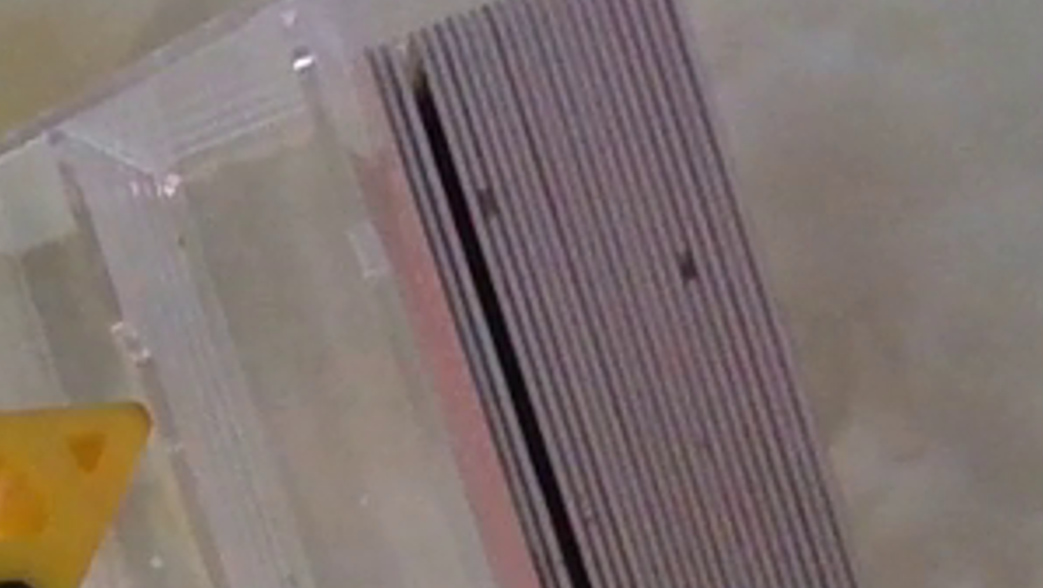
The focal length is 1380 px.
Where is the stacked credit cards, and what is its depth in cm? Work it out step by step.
Pixel: (698, 558)
Opposite edges: (531, 550), (818, 458)
Span in the image = √((818 - 531)² + (550 - 458)²) = 301 px
Actual span ≈ 2.2 cm
Distance = focal length × actual span / span in the image = 1380 × 2.2 / 301 = 10.1 cm
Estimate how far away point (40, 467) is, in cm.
14.6
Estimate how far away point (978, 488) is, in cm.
17.0
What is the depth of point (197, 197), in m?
0.198
